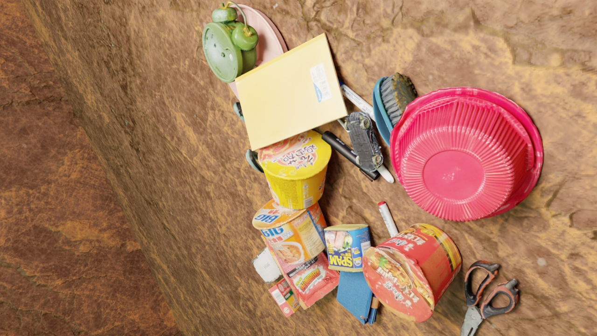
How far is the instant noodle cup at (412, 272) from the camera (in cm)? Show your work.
Opposite edges: (438, 228), (388, 309)
Physical size parallel to the image plane ≈ 15.7 cm
Size in the image = √((438 − 388)² + (309 − 228)²) = 95 px
Focal length ≈ 430 px
Distance from the camera = focal length × physical size / size in the image = 430 × 15.7 / 95 = 71.1 cm
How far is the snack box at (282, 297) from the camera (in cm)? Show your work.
Opposite edges: (276, 284), (294, 312)
Physical size parallel to the image plane ≈ 8.4 cm
Size in the image = √((294 − 276)² + (312 − 284)²) = 33 px
Distance from the camera = focal length × physical size / size in the image = 430 × 8.4 / 33 = 109.5 cm
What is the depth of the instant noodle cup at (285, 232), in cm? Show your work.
Opposite edges: (252, 224), (326, 224)
Physical size parallel to the image plane ≈ 15.9 cm
Size in the image = 326 − 252 = 74 px
Distance from the camera = focal length × physical size / size in the image = 430 × 15.9 / 74 = 92.4 cm
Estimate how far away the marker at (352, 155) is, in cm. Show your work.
Opposite edges: (323, 132), (377, 178)
Physical size parallel to the image plane ≈ 12.8 cm
Size in the image = √((377 − 323)² + (178 − 132)²) = 71 px
Distance from the camera = focal length × physical size / size in the image = 430 × 12.8 / 71 = 77.5 cm
